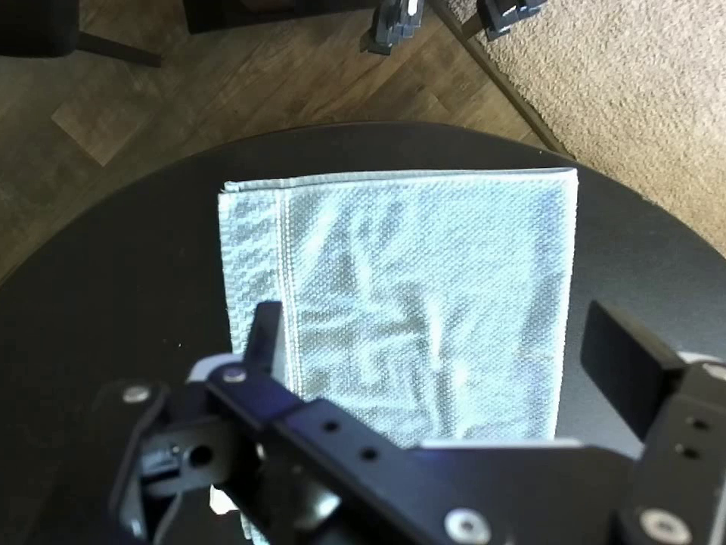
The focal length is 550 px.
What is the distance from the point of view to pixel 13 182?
4.316 ft

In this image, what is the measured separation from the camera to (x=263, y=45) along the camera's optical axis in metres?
1.252

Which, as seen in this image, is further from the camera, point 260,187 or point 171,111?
point 171,111

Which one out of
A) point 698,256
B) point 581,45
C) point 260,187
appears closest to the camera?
point 260,187

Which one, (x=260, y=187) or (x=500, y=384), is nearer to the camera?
(x=260, y=187)

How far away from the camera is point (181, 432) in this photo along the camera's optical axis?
0.109 m

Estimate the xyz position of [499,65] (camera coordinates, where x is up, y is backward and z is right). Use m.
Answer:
(0.451, -1.227, 0.295)

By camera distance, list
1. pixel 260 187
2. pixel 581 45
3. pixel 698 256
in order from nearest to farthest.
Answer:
pixel 260 187 → pixel 698 256 → pixel 581 45

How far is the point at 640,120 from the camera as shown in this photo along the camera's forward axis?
128.0cm

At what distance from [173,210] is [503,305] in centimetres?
33.3

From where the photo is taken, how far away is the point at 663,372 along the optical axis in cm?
12.9

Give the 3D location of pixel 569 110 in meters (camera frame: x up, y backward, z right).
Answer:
(0.360, -1.265, 0.459)

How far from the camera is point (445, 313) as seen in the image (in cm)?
55.6

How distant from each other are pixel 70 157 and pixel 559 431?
123.7cm

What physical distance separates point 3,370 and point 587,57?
1.229 metres

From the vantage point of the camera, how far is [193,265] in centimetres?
53.2

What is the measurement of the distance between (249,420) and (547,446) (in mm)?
53

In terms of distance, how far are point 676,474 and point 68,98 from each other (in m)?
1.460

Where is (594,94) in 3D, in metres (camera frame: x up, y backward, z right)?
(0.392, -1.256, 0.510)

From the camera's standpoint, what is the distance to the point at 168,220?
518mm

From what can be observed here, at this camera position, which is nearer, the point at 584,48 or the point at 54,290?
the point at 54,290

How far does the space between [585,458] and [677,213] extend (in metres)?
1.451

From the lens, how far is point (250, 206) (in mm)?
510
